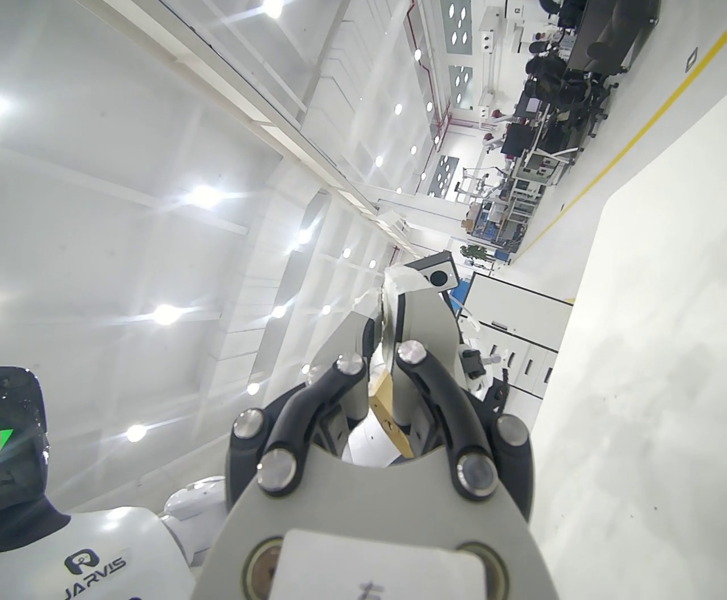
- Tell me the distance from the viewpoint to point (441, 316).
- about 0.10 m
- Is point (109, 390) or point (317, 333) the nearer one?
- point (109, 390)
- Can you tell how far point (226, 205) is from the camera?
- about 2.96 m
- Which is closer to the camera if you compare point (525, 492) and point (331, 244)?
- point (525, 492)
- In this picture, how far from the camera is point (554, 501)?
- about 0.35 m
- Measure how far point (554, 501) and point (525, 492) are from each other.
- about 0.44 m
